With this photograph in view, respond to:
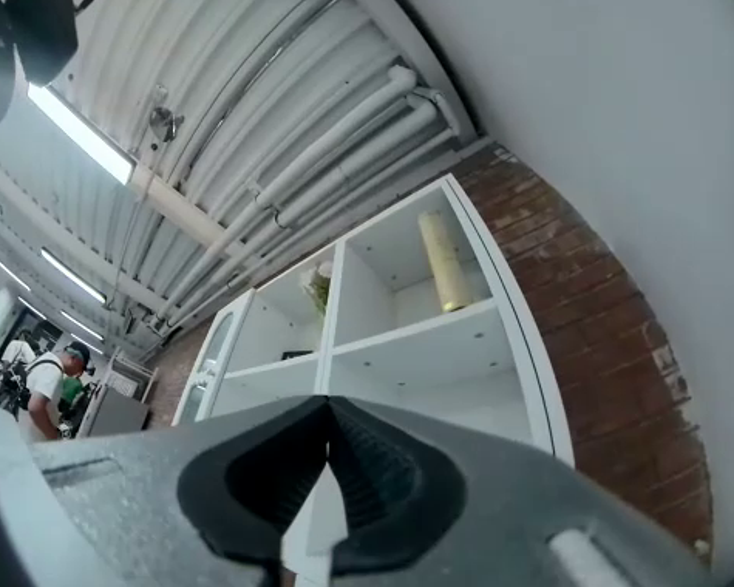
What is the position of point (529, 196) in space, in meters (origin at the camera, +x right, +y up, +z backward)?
(0.564, 0.315, -0.697)

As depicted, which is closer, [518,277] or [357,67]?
[518,277]

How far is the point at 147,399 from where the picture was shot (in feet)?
7.17

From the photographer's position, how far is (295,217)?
123.1 centimetres

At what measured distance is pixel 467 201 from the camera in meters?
0.41

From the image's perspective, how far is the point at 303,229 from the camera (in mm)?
1329

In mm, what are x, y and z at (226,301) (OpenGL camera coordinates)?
(-1410, -103, -2093)

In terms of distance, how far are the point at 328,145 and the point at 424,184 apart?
0.52 metres

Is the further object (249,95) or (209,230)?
(209,230)

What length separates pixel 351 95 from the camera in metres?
1.07

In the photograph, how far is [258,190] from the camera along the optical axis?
118.4cm

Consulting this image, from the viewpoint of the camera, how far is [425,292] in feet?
2.18

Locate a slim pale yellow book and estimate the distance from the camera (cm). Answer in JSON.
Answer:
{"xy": [442, 257], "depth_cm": 36.6}

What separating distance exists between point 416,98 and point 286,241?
3.661ft

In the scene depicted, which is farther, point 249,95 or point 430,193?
point 249,95

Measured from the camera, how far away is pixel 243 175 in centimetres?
141.2

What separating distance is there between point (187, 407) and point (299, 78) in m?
1.67

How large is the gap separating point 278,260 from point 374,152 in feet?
3.44
